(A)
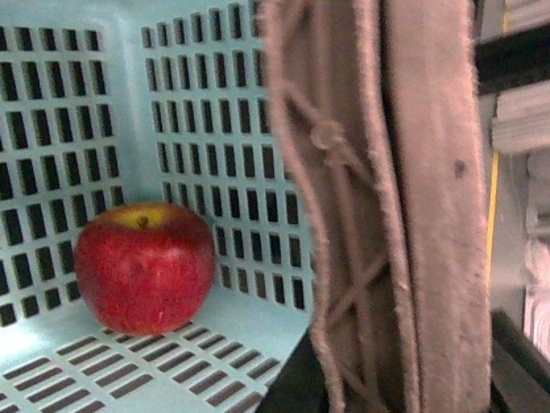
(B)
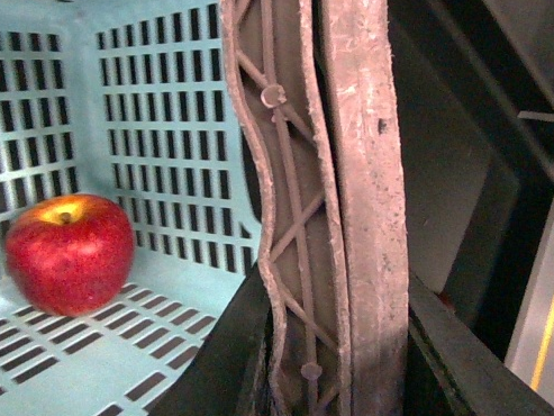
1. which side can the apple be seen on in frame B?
left
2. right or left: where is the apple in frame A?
left
